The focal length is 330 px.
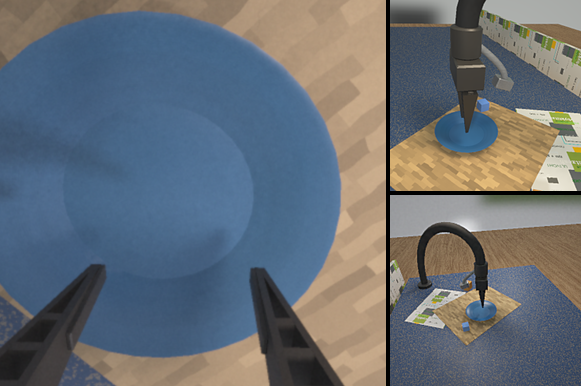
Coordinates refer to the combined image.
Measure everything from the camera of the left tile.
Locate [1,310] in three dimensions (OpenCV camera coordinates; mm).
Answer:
(-105, 64, 192)

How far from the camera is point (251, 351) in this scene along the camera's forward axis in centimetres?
19.6

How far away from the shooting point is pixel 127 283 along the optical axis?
0.563 feet

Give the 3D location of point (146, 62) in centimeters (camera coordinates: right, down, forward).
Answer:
(-1.8, -5.0, 12.1)

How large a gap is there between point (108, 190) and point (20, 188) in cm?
3.7

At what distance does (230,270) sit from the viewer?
6.51 inches

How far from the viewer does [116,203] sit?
156mm

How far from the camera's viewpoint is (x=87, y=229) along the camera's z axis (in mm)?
162

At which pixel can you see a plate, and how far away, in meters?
[149, 179], 0.150 meters

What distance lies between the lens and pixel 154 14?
0.108m

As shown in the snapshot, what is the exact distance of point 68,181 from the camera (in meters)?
0.152

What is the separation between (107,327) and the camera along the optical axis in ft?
0.558
